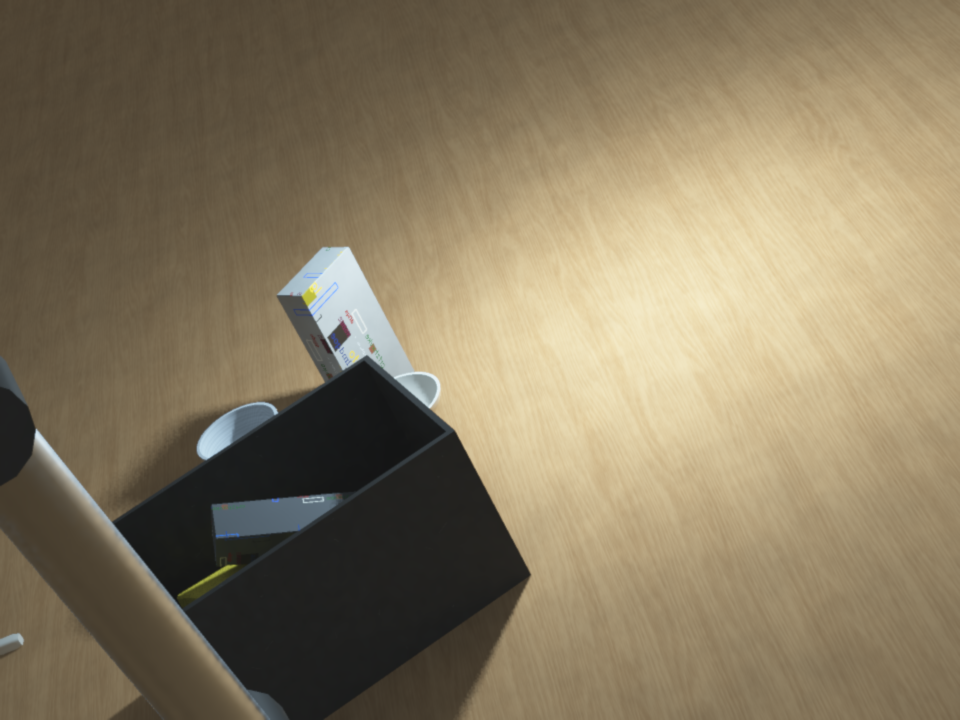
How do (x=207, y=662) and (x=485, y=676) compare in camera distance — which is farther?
(x=485, y=676)

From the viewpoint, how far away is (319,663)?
64.76 inches

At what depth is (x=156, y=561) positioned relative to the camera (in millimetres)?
1766

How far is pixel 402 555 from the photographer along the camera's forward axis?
1645 millimetres

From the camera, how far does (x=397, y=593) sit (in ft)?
5.432

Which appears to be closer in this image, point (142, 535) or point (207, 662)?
point (207, 662)

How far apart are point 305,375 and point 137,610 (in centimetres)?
91.5

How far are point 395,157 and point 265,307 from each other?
32.7 cm

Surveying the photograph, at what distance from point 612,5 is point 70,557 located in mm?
1631

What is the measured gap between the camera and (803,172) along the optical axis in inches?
82.24

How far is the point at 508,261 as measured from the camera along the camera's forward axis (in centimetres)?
220.1

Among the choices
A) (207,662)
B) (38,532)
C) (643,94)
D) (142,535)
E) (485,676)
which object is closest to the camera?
(38,532)

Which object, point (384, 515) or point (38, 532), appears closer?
point (38, 532)

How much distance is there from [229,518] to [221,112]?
138.1 cm

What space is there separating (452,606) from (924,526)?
0.414m

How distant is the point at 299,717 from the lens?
165.4 centimetres

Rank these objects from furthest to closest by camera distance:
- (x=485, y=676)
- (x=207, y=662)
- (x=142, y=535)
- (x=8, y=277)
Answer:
1. (x=8, y=277)
2. (x=142, y=535)
3. (x=485, y=676)
4. (x=207, y=662)

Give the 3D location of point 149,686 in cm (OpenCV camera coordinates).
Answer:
(-22.5, 22.2, 130.6)

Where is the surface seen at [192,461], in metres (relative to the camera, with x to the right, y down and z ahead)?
(-0.318, 0.112, 2.126)

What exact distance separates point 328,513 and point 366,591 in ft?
0.279

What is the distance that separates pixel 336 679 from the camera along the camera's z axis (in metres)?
1.658

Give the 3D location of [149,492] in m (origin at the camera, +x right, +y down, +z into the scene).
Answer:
(-0.363, 0.146, 2.110)

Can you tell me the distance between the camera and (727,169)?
216.4 centimetres
